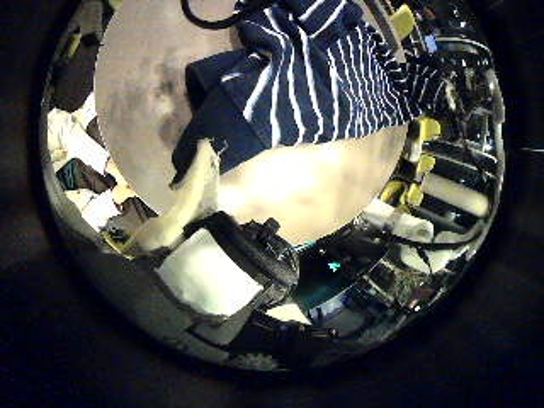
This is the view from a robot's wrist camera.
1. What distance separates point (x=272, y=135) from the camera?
11.0 cm
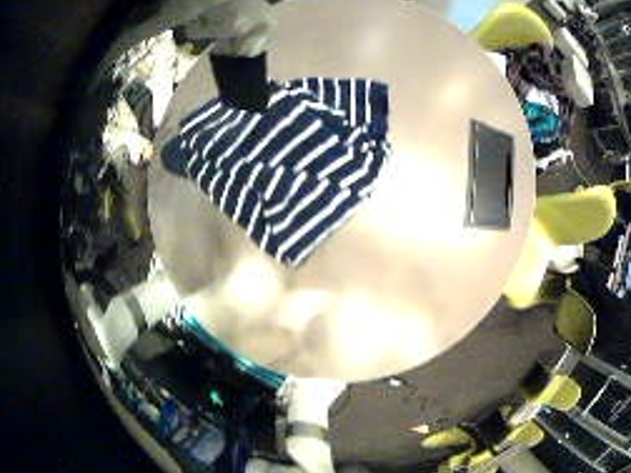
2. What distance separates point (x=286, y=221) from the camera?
28.3 cm
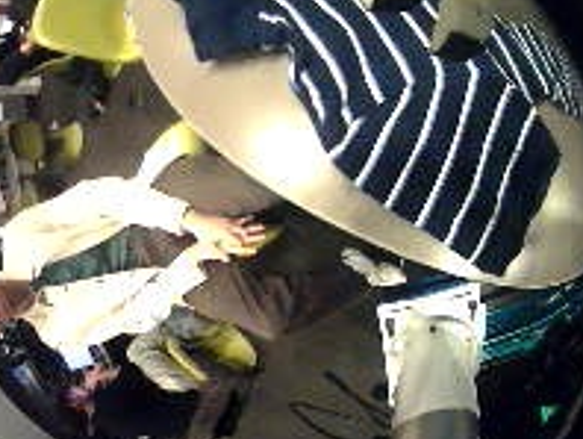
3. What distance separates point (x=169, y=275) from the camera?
51.7 cm
